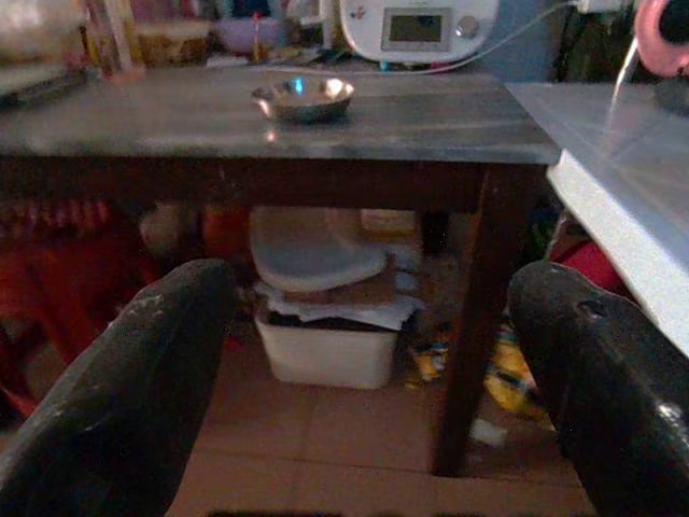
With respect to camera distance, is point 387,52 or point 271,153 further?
point 387,52

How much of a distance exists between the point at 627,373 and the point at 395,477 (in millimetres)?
915

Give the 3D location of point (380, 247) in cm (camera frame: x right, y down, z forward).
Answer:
(6.7, -2.8, 101.0)

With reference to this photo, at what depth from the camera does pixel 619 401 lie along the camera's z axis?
64mm

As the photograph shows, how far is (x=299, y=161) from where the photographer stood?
49.1 centimetres

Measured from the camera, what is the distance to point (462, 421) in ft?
2.474

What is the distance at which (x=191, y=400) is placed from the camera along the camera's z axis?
76 mm

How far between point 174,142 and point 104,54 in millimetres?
441

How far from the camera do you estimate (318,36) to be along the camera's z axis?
0.943 m

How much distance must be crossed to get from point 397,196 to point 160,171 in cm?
28.0

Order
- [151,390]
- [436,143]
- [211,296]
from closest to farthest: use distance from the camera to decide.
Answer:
[151,390], [211,296], [436,143]

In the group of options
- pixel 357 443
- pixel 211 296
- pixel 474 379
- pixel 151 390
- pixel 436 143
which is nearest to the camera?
pixel 151 390

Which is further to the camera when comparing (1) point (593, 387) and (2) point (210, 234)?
(2) point (210, 234)

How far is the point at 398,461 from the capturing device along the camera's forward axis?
2.948 feet

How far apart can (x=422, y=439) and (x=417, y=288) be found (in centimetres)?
32.6

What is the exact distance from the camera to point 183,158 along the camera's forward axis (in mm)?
496

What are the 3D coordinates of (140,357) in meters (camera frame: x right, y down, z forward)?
(-0.031, 0.014, 0.063)

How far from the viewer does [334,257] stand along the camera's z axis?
98.8 centimetres

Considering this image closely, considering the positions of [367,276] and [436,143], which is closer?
[436,143]

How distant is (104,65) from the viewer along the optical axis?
0.772 m

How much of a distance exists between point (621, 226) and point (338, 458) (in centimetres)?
75.9

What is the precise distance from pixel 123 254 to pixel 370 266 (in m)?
0.513

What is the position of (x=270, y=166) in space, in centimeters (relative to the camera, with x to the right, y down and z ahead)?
(-9.3, -10.6, 50.0)
